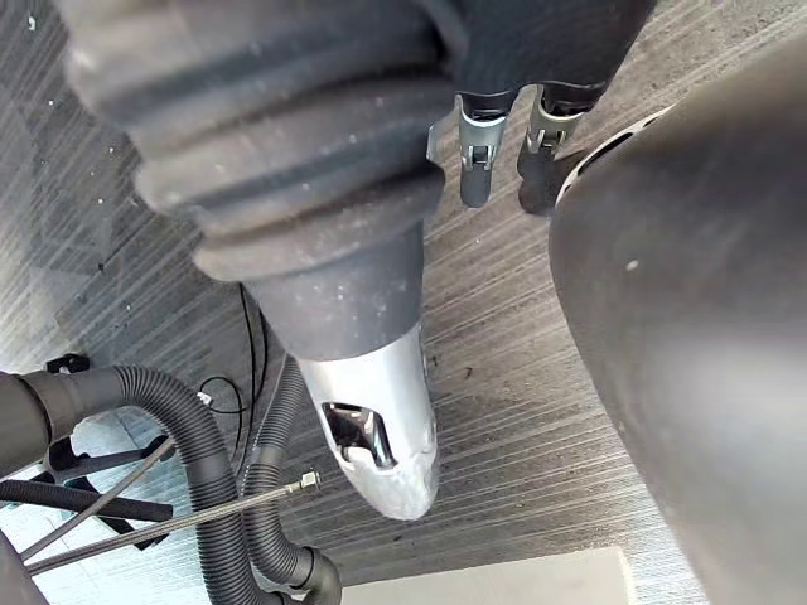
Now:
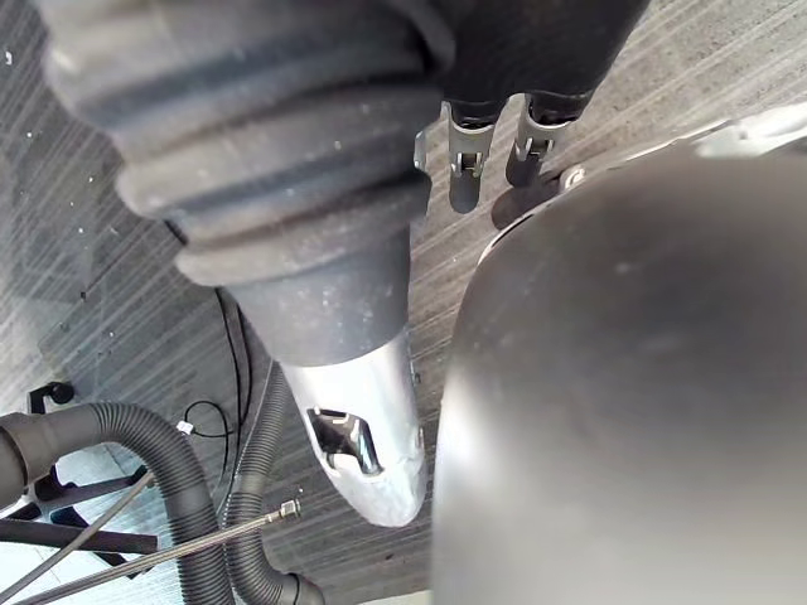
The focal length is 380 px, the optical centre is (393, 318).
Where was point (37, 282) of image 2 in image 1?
[55, 253]
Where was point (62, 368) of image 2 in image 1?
[79, 340]
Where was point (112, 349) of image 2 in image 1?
[129, 323]
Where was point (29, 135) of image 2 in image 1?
[51, 103]
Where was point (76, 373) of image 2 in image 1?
[92, 345]
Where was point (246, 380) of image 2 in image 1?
[261, 357]
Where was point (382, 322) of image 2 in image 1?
moved
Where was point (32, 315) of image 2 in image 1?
[50, 286]
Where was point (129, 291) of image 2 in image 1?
[147, 265]
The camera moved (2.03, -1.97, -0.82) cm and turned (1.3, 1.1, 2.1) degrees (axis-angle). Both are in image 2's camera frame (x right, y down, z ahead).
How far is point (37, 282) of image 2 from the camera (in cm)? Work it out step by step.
Same point in image 1: (55, 253)
Lens distortion: small
With the camera's turn undone = (55, 253) rotated by (-1.3, -1.1, -2.1) degrees = (41, 273)
Disparity in y = 273 - 282 = -9 px, too small to triangulate
Estimated depth ≈ 92.4 cm
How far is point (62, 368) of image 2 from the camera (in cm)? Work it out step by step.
Same point in image 1: (79, 340)
Lens distortion: small
With the camera's turn undone = (79, 340) rotated by (-1.3, -1.1, -2.1) degrees = (67, 361)
Disparity in y = 361 - 368 = -7 px, too small to triangulate
Estimated depth ≈ 95.6 cm
